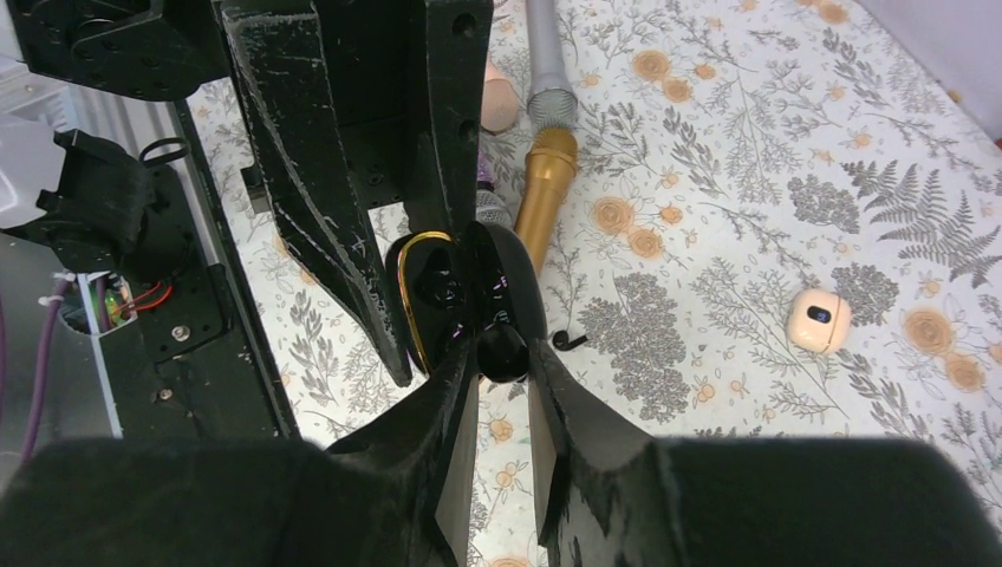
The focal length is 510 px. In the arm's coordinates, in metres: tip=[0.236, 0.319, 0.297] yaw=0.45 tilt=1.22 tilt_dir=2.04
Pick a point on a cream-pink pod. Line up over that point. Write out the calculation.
Cream-pink pod: pixel (499, 105)
Going straight down, the gripper lands at: (503, 352)
Error right in the picture: about -0.018 m
Error up in the picture: about 0.298 m
Picture right, in the arm's axes = (cos(yaw), sin(yaw)) = (cos(0.45), sin(0.45)) = (0.900, 0.435)
Picture up, in the arm's axes = (-sin(yaw), cos(yaw)) = (-0.435, 0.900)
Move = error right * picture right + error up * picture up = -0.018 * (0.900, 0.435) + 0.298 * (-0.435, 0.900) = (-0.146, 0.260) m
New position = tip + move = (0.236, 0.319) + (-0.146, 0.260) = (0.090, 0.579) m
Distance to move = sqrt((-0.146)^2 + 0.260^2) = 0.298 m
Lined up before moving (within 0.02 m)? 0.298 >= 0.02, so no
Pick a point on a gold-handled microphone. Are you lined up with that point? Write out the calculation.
Gold-handled microphone: pixel (551, 160)
Going straight down, the gripper lands at: (503, 352)
Error right in the picture: about 0.029 m
Error up in the picture: about 0.232 m
Picture right, in the arm's axes = (cos(yaw), sin(yaw)) = (cos(0.45), sin(0.45)) = (0.900, 0.435)
Picture up, in the arm's axes = (-sin(yaw), cos(yaw)) = (-0.435, 0.900)
Move = error right * picture right + error up * picture up = 0.029 * (0.900, 0.435) + 0.232 * (-0.435, 0.900) = (-0.075, 0.221) m
New position = tip + move = (0.236, 0.319) + (-0.075, 0.221) = (0.161, 0.540) m
Distance to move = sqrt((-0.075)^2 + 0.221^2) = 0.233 m
Lined up (within 0.02 m)? 0.233 >= 0.02, so no
